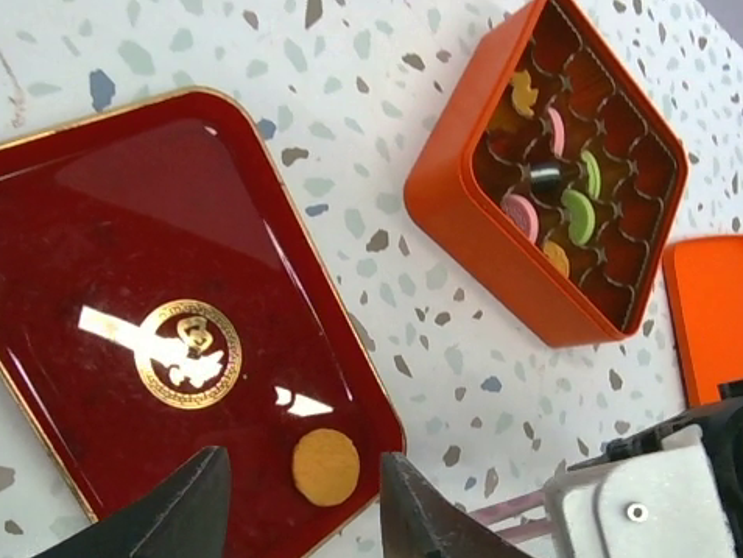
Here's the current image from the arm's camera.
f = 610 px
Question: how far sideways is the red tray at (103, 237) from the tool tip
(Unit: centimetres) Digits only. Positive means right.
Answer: -10.4

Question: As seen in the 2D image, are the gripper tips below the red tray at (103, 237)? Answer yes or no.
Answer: yes

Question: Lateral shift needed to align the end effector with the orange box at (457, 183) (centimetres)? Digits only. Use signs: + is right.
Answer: +8.0

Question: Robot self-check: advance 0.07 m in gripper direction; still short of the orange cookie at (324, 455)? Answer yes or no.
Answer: yes

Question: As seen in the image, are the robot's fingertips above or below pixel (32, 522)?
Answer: above

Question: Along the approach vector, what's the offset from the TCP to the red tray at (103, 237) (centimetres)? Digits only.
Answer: 16.2

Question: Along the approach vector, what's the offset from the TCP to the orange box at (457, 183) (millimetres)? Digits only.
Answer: 233

